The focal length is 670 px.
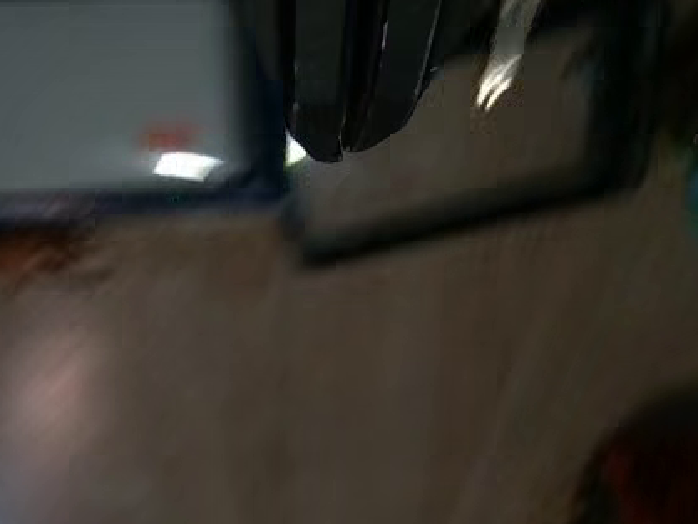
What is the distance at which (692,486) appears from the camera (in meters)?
0.361

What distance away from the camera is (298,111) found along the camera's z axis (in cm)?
9.0

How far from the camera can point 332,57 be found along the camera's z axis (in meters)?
0.080

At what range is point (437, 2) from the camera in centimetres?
7.3

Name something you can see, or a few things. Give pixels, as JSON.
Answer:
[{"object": "blue badge holder", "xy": [64, 106]}]

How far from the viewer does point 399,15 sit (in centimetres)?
7.4

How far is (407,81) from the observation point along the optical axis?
83 millimetres

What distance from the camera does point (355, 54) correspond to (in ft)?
0.271

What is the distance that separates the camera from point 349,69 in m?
0.083
